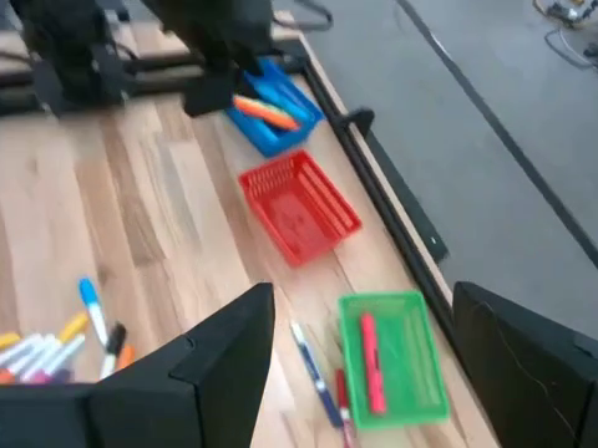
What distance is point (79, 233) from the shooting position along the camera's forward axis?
54.3cm

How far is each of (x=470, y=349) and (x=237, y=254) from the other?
19.20 inches

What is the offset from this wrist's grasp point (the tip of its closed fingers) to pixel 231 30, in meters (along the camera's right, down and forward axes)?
(-0.090, -0.229, 0.334)

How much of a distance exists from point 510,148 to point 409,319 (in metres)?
1.87

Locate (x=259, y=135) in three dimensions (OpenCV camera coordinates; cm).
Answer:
(-5.9, -13.6, 62.4)

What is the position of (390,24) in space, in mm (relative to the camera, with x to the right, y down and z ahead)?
(549, -1192, 2376)

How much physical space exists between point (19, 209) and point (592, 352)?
0.64m

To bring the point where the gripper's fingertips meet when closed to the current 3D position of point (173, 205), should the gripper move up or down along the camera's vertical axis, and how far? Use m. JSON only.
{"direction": "up", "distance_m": 0.045}

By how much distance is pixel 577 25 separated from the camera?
2780mm

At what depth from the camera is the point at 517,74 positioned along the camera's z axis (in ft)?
7.79

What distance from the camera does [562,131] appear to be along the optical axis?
86.20 inches

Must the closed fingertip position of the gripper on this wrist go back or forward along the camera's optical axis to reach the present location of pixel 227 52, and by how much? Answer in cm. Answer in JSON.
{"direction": "forward", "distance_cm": 35.5}

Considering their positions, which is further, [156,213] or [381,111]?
[381,111]

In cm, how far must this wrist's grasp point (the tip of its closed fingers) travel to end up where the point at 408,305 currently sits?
44.4

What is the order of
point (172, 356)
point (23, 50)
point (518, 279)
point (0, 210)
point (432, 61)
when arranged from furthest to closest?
1. point (432, 61)
2. point (518, 279)
3. point (23, 50)
4. point (0, 210)
5. point (172, 356)

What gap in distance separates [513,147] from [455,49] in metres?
0.75

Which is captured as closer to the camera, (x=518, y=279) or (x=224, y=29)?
(x=224, y=29)

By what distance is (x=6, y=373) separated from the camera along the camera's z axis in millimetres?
447

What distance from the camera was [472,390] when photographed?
0.52 m

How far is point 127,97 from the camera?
64.4 centimetres

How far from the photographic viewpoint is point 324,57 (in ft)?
6.96

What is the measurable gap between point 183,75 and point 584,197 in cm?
209.7

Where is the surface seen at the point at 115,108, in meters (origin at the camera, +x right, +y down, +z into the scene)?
(-0.286, -0.180, 0.650)

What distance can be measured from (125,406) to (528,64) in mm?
2998

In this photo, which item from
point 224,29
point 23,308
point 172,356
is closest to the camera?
point 172,356

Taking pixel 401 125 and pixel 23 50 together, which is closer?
pixel 23 50

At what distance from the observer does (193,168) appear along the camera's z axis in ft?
2.04
